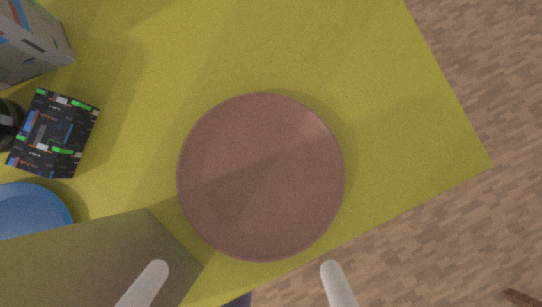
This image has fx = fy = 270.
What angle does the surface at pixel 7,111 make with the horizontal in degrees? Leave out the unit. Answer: 90
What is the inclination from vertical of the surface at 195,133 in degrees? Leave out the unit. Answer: 60
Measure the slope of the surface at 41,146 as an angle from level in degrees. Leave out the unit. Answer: 0
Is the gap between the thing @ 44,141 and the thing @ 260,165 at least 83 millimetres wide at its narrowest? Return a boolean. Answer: True
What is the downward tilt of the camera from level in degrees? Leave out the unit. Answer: 84
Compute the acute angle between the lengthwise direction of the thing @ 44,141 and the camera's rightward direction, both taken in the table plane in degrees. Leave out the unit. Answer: 72
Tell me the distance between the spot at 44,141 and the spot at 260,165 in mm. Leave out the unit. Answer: 241
